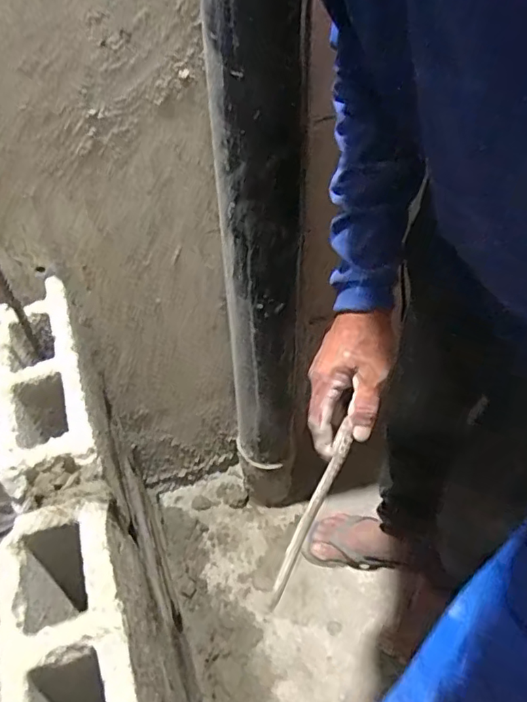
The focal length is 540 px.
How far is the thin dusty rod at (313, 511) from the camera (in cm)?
48.7
